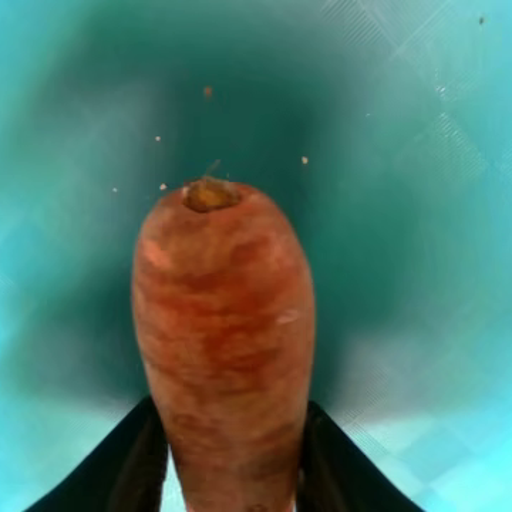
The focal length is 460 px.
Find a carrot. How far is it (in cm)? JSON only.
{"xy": [221, 283], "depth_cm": 6.4}
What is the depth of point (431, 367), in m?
0.091
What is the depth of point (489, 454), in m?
0.098
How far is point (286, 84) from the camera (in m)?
0.073
